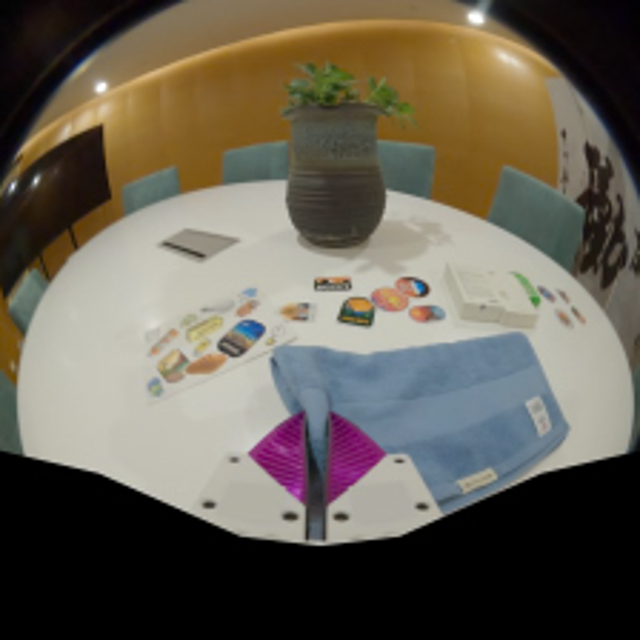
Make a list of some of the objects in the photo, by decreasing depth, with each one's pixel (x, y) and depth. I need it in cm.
1. teal chair: [267, 161]; 132.3 cm
2. teal chair: [158, 187]; 129.3 cm
3. teal chair: [407, 167]; 108.7 cm
4. gray notebook: [192, 244]; 56.7 cm
5. dark ceramic vase: [335, 190]; 38.3 cm
6. round sticker: [412, 287]; 38.0 cm
7. round sticker: [390, 298]; 35.9 cm
8. round sticker: [430, 312]; 33.3 cm
9. sticker sheet: [221, 335]; 31.8 cm
10. white box: [484, 295]; 31.3 cm

